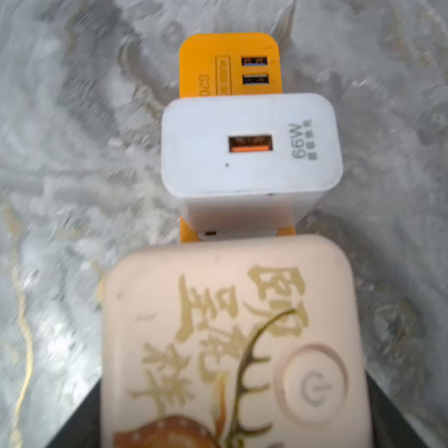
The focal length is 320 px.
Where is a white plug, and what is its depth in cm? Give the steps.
Position in the image: (250, 151)
Edge pixels: (162, 168), (341, 159)
Size in pixels = sqrt((341 - 162)^2 + (168 - 159)^2) = 179 px
Physical size ≈ 4.7 cm
Depth = focal length * physical size / size in pixels = 320 * 4.7 / 179 = 8.4 cm
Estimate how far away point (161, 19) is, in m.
0.192
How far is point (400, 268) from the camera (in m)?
0.168
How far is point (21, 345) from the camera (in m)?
0.156
